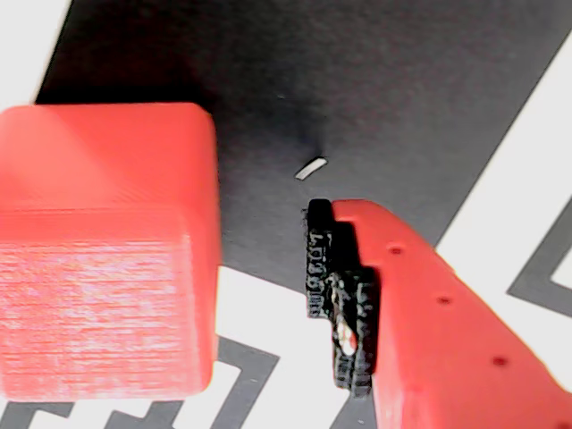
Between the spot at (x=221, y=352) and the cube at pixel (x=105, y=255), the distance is 28mm.
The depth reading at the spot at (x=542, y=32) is 54mm.
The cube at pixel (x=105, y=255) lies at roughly 45mm from the camera.
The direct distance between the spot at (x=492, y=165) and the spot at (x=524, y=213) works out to 7mm.
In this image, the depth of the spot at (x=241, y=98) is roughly 57mm.
